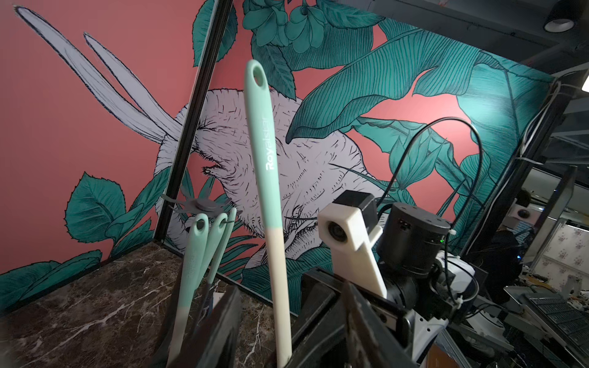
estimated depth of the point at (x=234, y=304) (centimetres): 8.3
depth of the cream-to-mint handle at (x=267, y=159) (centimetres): 8.4
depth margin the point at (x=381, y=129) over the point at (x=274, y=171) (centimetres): 57.1
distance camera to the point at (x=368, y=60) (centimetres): 64.1
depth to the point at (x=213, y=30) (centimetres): 71.2
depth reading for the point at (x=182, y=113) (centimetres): 74.3
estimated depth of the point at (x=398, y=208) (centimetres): 23.5
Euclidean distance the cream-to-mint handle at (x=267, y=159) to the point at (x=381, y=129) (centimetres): 66.2
